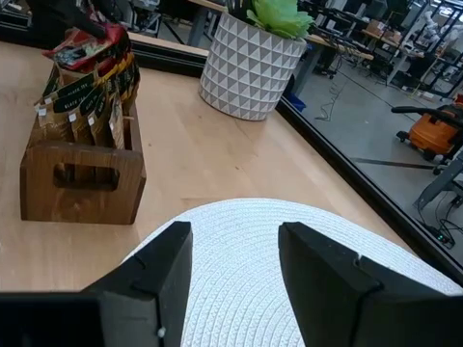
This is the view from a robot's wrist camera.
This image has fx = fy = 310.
Query: the white patterned pot, width
I need it in mm. Number only.
Result: 121
Query: camera to the white patterned pot distance pls
I need it in mm. Number only.
Result: 412
